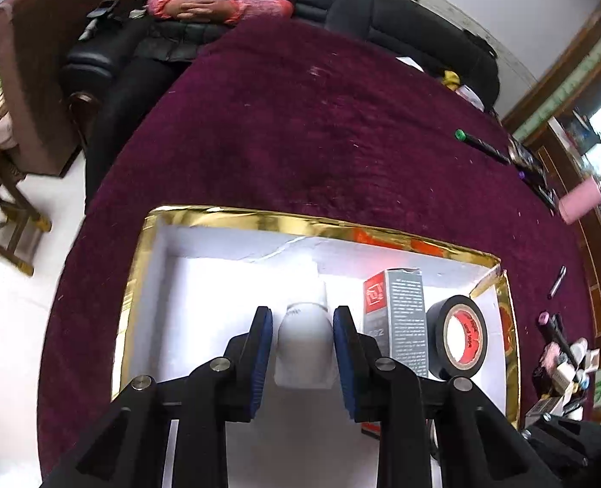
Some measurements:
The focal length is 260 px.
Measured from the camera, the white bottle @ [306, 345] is 4.2 inches away.
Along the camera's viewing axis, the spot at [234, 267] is 5.4 inches out.
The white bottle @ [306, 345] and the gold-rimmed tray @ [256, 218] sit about 2.3 inches from each other.
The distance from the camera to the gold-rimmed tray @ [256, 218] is 4.5 inches.
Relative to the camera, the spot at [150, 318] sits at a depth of 4.2 inches.
